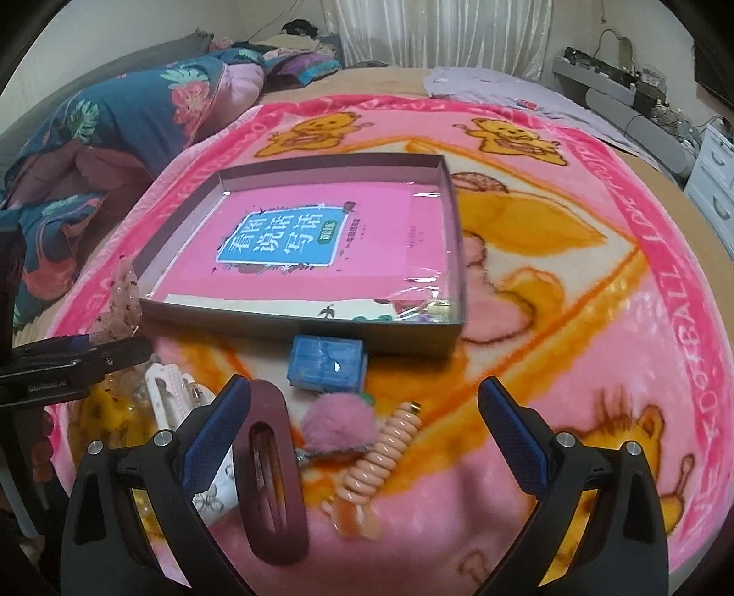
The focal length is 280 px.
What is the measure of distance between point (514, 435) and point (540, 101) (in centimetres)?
106.4

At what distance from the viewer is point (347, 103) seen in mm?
547

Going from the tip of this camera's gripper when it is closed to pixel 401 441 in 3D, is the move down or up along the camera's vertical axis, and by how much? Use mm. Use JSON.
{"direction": "down", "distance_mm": 35}

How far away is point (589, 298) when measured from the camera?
18.7cm

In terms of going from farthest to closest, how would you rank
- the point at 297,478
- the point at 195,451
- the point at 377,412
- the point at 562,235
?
the point at 562,235, the point at 377,412, the point at 297,478, the point at 195,451

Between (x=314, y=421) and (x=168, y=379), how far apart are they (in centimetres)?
10.6

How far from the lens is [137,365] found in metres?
0.154

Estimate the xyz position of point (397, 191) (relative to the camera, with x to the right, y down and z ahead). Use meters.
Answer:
(0.038, -0.123, 0.297)

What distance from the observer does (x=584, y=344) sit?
0.163 meters

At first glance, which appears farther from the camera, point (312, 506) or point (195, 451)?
point (312, 506)

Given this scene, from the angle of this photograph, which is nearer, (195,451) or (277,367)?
(195,451)

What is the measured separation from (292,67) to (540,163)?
1172 mm

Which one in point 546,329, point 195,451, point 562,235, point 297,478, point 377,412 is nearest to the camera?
point 195,451

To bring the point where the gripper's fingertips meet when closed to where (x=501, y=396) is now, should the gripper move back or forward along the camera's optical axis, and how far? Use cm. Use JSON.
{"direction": "back", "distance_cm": 3.7}

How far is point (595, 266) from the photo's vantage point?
20.7 cm

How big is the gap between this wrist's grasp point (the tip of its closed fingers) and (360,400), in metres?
0.013

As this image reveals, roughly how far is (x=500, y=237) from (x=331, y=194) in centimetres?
18.8

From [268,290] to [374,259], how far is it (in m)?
0.091

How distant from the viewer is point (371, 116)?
496mm

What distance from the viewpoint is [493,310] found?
193 millimetres

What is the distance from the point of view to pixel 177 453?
60 mm

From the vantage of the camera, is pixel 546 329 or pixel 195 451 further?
pixel 546 329

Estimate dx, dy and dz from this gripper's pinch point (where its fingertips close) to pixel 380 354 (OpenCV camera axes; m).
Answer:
(0.009, -0.002, 0.050)

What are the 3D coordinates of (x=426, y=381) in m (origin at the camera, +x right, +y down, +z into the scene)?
(0.039, 0.049, 0.166)

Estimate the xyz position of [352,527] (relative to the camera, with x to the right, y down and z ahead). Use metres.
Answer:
(-0.006, 0.118, 0.111)

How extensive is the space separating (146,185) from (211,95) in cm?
25.2

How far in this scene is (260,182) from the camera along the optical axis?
13.16 inches
